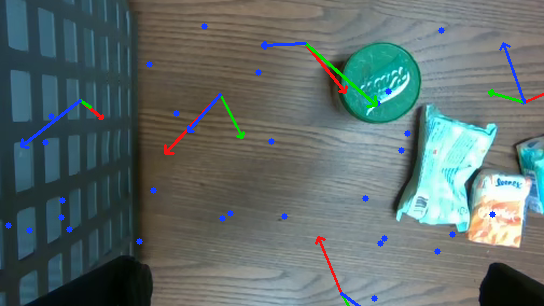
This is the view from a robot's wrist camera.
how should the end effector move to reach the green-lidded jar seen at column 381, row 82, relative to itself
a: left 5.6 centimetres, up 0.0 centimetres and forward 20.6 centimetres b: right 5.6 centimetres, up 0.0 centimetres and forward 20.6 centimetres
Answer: b
